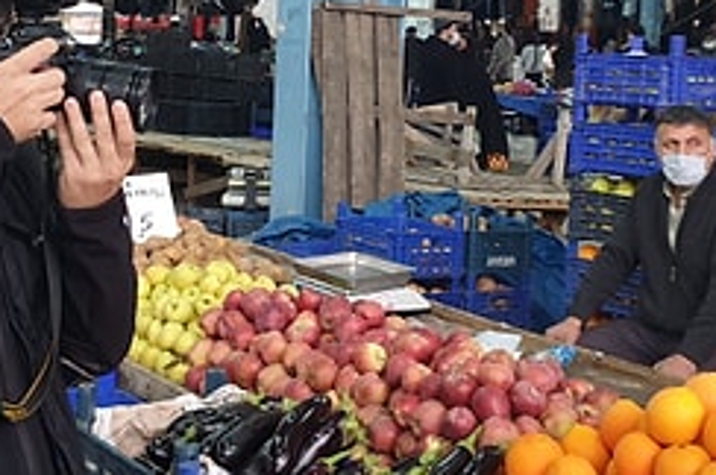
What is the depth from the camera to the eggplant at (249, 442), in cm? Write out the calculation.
Edge pixels: (216, 463), (276, 407)
Actual size parallel to the image plane ≈ 16.3 cm
Size in the image = √((276 − 216)² + (463 − 407)²) = 82 px
Focal length ≈ 1360 px
Depth = focal length × actual size / size in the image = 1360 × 16.3 / 82 = 270.3 cm
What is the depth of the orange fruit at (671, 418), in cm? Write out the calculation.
Edge pixels: (644, 415), (705, 415)
Actual size parallel to the image plane ≈ 11.4 cm
Size in the image = 705 − 644 = 61 px
Depth = focal length × actual size / size in the image = 1360 × 11.4 / 61 = 254.2 cm
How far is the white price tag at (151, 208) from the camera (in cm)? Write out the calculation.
Edge pixels: (142, 173), (157, 239)
Actual size parallel to the image plane ≈ 25.4 cm
Size in the image = √((157 − 142)² + (239 − 173)²) = 68 px
Depth = focal length × actual size / size in the image = 1360 × 25.4 / 68 = 508.0 cm
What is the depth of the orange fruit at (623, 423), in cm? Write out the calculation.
Edge pixels: (599, 436), (642, 406)
Actual size parallel to the image plane ≈ 10.5 cm
Size in the image = √((642 − 599)² + (436 − 406)²) = 52 px
Depth = focal length × actual size / size in the image = 1360 × 10.5 / 52 = 274.6 cm
